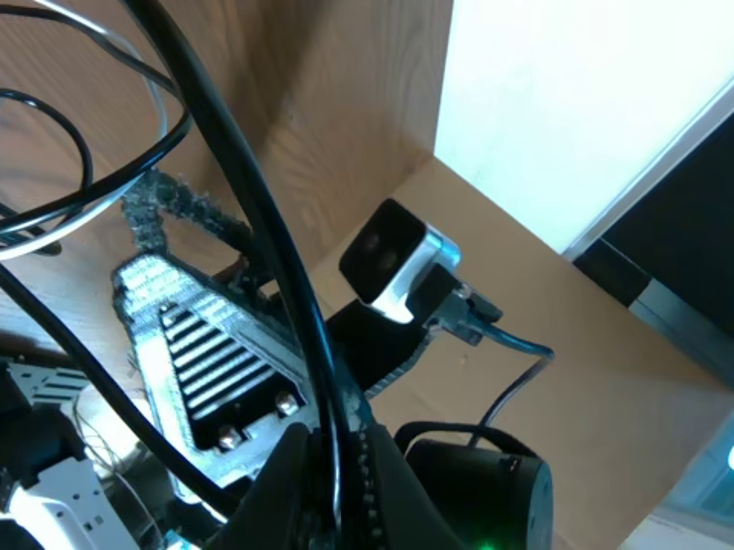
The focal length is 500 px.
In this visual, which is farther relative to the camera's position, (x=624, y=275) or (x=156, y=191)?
(x=624, y=275)

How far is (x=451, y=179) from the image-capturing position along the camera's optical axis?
1131 mm

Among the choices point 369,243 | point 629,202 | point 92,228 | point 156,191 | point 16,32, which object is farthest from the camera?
point 629,202

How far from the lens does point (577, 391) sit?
0.969 meters

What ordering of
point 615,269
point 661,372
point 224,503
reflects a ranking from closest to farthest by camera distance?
1. point 224,503
2. point 661,372
3. point 615,269

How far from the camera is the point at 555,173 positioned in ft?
2.823

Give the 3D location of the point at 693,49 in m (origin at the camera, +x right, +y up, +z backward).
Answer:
(0.337, 0.234, -0.531)

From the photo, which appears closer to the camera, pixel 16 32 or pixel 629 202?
pixel 16 32

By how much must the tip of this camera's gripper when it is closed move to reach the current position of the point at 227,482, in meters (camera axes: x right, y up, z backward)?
(-0.038, -0.031, -0.059)

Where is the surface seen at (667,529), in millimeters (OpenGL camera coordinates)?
(1267, -1077, -2157)

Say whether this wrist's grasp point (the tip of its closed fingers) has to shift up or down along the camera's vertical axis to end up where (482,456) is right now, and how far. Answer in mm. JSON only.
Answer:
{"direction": "down", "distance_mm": 47}

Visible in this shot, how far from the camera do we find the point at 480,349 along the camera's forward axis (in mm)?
1014

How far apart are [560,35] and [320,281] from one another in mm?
651

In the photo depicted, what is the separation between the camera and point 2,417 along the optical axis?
1.535 ft

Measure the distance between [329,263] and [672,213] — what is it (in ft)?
2.108

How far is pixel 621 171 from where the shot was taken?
29.35 inches

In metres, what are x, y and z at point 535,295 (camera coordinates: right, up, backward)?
(0.341, -0.042, -1.031)

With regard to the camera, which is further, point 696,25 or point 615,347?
point 615,347

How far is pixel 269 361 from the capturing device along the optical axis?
0.148 meters

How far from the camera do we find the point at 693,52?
534mm

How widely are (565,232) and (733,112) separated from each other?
42.5 cm

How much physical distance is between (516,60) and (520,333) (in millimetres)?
522

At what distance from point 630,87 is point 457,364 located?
0.582 meters

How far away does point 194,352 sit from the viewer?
14.2cm

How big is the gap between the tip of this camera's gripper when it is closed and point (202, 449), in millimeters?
73

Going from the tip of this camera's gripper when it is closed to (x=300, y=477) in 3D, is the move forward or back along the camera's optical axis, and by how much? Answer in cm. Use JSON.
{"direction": "back", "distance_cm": 2.2}

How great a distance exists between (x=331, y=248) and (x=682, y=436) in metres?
0.756
